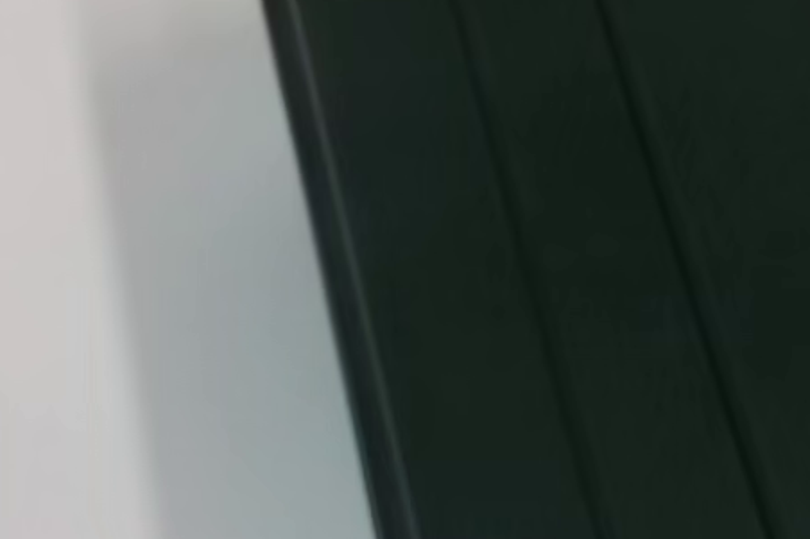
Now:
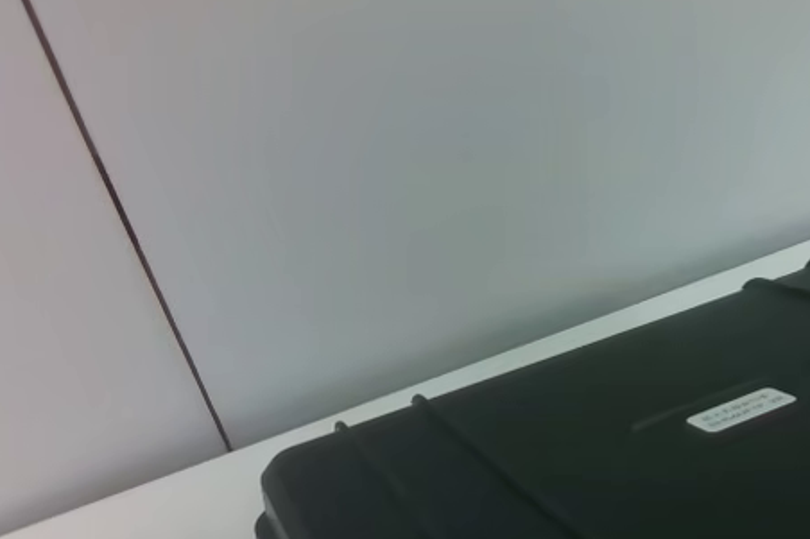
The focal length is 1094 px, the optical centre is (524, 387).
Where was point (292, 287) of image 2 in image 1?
out of view
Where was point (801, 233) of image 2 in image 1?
out of view
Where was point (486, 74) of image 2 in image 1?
out of view
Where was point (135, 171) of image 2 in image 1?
out of view
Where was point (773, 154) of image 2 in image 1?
out of view
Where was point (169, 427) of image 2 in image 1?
out of view
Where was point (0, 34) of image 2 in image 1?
out of view
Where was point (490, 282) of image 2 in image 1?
out of view
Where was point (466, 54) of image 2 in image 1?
out of view
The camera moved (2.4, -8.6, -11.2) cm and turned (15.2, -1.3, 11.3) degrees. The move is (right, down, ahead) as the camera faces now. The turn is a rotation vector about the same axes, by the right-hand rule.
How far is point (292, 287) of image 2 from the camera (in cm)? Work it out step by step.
Same point in image 1: out of view, so can't triangulate
Estimated depth ≈ 46.7 cm
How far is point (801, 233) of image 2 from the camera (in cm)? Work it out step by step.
Same point in image 1: out of view, so can't triangulate
Estimated depth ≈ 60.4 cm
